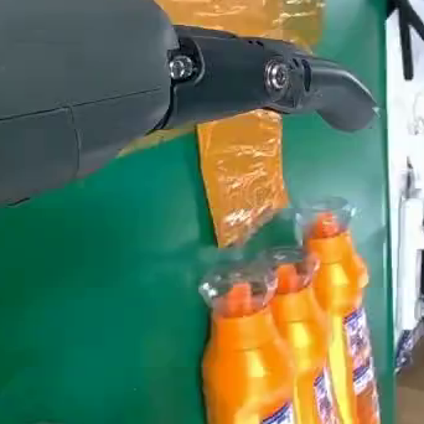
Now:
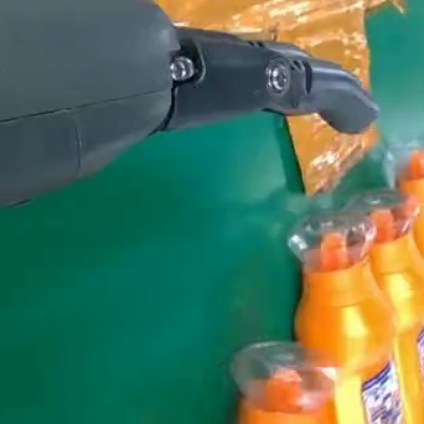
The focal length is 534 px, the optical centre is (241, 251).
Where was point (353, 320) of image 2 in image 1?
[255, 362]
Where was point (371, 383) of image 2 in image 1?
[268, 421]
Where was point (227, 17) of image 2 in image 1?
hidden
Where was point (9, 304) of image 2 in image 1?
out of view
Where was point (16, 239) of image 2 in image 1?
out of view
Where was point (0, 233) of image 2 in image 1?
out of view
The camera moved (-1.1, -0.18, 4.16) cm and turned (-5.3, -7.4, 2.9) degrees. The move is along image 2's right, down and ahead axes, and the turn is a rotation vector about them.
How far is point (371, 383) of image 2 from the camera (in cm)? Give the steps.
Match in image 1: (268, 421)
Lens distortion: small
Without the rotation = (268, 421) rotated by (5.3, 7.4, -2.9) degrees = (344, 367)
Disparity in x = 344 − 371 = -27 px
Pixels from centre = 344 − 241 = 103 px
Depth = (focal length × move right − pixels from centre × move ahead) / disparity = (534 × (-1.1) − 103 × 4.16) / (-27) = (-587.4 − 428.48) / (-27) = -1015.88 / (-27) = 37.6 cm
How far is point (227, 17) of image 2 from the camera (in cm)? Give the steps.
Match in image 1: hidden, so can't triangulate
Depth ≈ 30.8 cm
